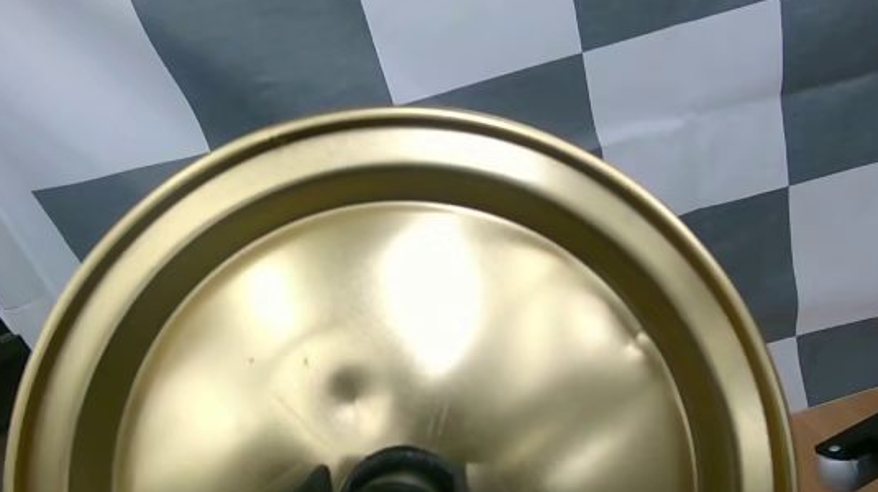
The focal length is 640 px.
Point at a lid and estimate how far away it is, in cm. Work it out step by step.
Position in the image: (355, 284)
Edge pixels: (38, 347), (782, 405)
Size in the image = √((782 − 38)² + (405 − 347)²) = 746 px
Real size ≈ 16.7 cm
Depth = focal length × real size ÷ size in the image = 640 × 16.7 ÷ 746 = 14.3 cm
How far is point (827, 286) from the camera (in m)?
0.600
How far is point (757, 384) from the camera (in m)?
0.142
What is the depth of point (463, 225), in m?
0.151
